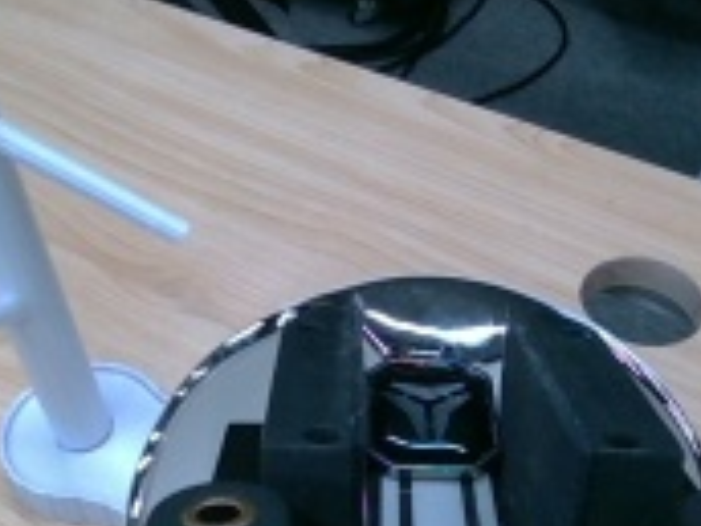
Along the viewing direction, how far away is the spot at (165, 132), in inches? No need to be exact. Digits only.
18
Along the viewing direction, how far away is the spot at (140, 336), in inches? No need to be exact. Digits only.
14
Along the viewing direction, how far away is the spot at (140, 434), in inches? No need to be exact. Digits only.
12
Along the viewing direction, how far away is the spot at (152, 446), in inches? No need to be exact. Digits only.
8
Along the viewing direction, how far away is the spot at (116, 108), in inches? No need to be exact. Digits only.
19
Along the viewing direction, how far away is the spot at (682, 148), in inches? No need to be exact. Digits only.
58
